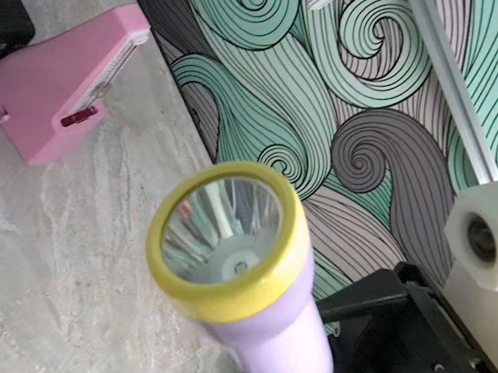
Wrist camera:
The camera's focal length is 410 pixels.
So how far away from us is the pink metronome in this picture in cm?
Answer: 42.8 centimeters
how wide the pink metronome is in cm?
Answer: 10.9 centimeters
